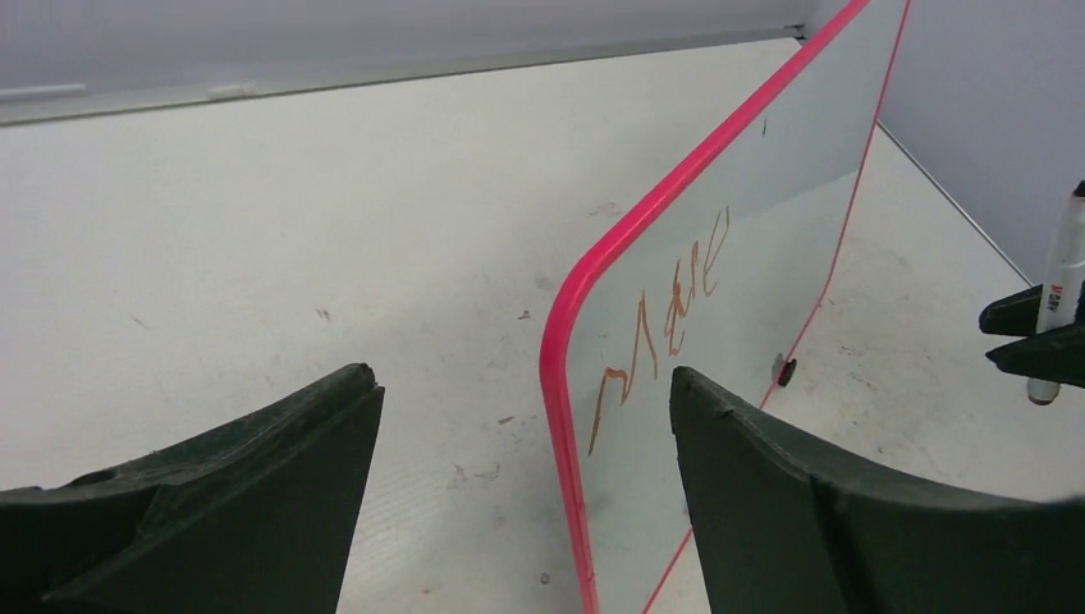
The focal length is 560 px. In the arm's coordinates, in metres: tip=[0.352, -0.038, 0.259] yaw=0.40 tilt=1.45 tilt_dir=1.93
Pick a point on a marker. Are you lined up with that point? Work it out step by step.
Marker: pixel (1063, 280)
Spot straight below the gripper: (418, 539)
Offset right in the image ≈ 0.187 m
Offset up in the image ≈ 0.050 m
Image right, in the arm's axes = (cos(yaw), sin(yaw)) = (cos(0.40), sin(0.40)) = (0.921, 0.389)
Image up, in the arm's axes = (-sin(yaw), cos(yaw)) = (-0.389, 0.921)
Move = offset right × image right + offset up × image up = 0.187 × (0.921, 0.389) + 0.050 × (-0.389, 0.921) = (0.153, 0.119) m
Target = tip + move = (0.352, -0.038) + (0.153, 0.119) = (0.505, 0.081) m
Length of the move = √(0.153² + 0.119²) = 0.194 m
Lined up (within 0.02 m)? 0.194 ≥ 0.02, so no
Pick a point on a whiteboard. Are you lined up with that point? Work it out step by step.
Whiteboard: pixel (695, 288)
Spot straight below the gripper: (418, 539)
Offset right in the image ≈ 0.075 m
Offset up in the image ≈ 0.059 m
Image right, in the arm's axes = (cos(yaw), sin(yaw)) = (cos(0.40), sin(0.40)) = (0.921, 0.389)
Image up, in the arm's axes = (-sin(yaw), cos(yaw)) = (-0.389, 0.921)
Move = offset right × image right + offset up × image up = 0.075 × (0.921, 0.389) + 0.059 × (-0.389, 0.921) = (0.046, 0.084) m
Target = tip + move = (0.352, -0.038) + (0.046, 0.084) = (0.398, 0.046) m
Length of the move = √(0.046² + 0.084²) = 0.096 m
Lined up (within 0.02 m)? 0.096 ≥ 0.02, so no
